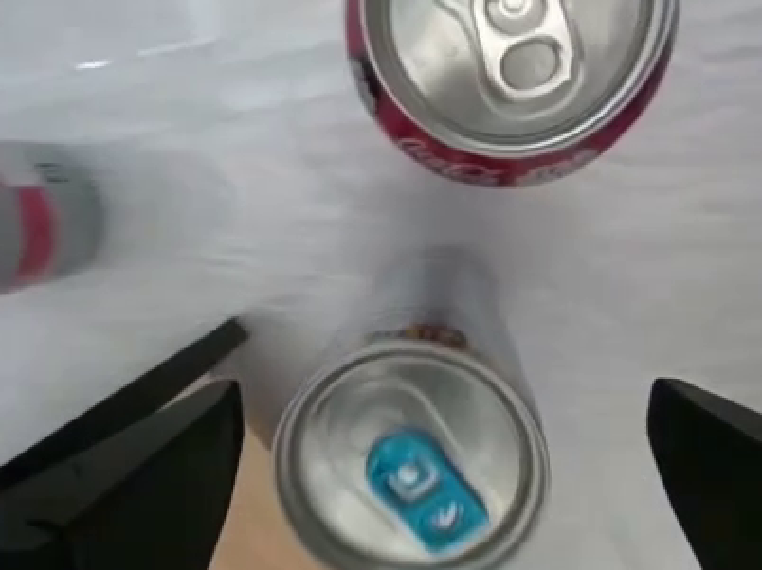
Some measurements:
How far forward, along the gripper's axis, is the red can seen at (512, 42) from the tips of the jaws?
0.020 meters
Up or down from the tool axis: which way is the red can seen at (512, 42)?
up
